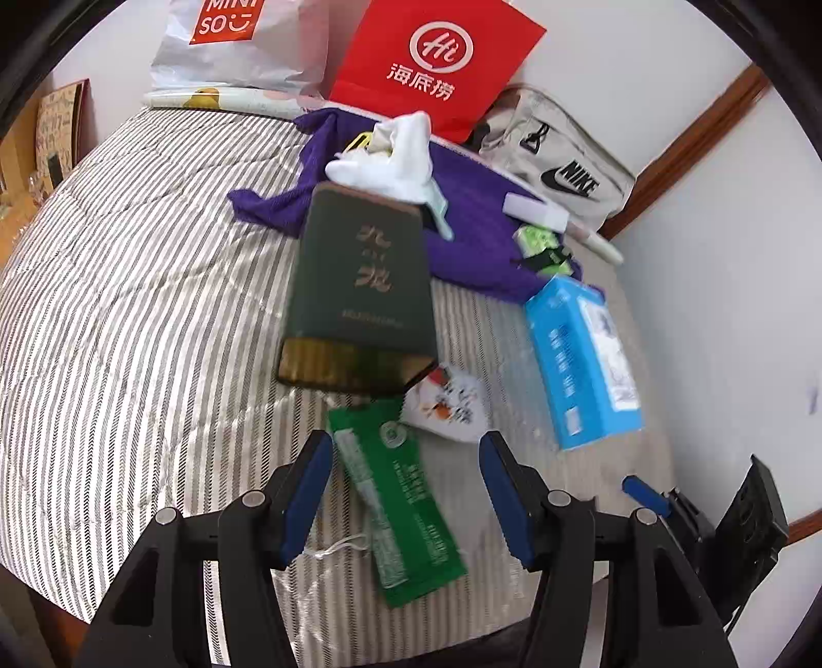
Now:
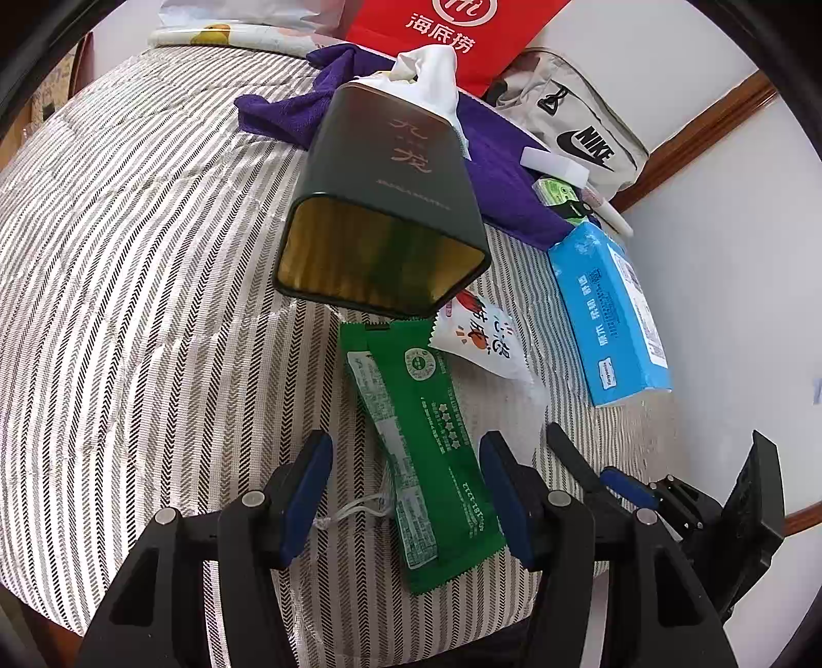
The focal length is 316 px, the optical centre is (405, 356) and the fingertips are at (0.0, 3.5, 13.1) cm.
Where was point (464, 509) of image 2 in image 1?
[428, 545]
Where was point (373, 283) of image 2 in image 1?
[354, 373]
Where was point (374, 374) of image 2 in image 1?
[356, 446]
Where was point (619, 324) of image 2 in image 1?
[584, 376]
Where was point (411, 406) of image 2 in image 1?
[385, 468]
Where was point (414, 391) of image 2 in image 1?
[388, 457]
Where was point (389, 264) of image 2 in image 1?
[366, 357]
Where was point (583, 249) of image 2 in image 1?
[554, 305]
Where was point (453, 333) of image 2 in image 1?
[419, 409]
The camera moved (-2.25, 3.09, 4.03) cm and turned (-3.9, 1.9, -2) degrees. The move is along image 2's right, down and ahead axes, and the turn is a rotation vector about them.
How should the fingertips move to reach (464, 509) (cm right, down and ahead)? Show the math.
In image 1: (428, 545)
Lens distortion: noticeable, but triangulation still works here
With the camera's turn undone = (428, 545) rotated by (3.9, -1.9, 2) degrees = (411, 517)
Disparity in x = 411 - 464 = -53 px
Pixels from centre = 411 - 405 = 6 px
Depth = (focal length · move right - pixels from centre · move ahead) / disparity = (316 · (-2.25) - 6 · 4.03) / (-53) = (-711 - 24.18) / (-53) = -735.18 / (-53) = 13.9 cm
Right of the camera ≈ 2.8 cm
Down from the camera ≈ 7.4 cm
From the fingertips = (right, down, depth) - fingertips = (2.8, 7.4, 13.9) - (0.0, 3.5, 13.1) = (2.8, 3.9, 0.8) cm
Would the fingertips close on that exact spot? no
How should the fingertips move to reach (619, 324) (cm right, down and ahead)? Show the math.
In image 1: (584, 376)
Lens distortion: too large to triangulate
Depth by eye ≈ 20.2 cm
Right of the camera ≈ 16.4 cm
Down from the camera ≈ -2.5 cm
From the fingertips = (right, down, depth) - fingertips = (16.4, -2.5, 20.2) - (0.0, 3.5, 13.1) = (16.4, -6.0, 7.1) cm
Would the fingertips close on that exact spot? no
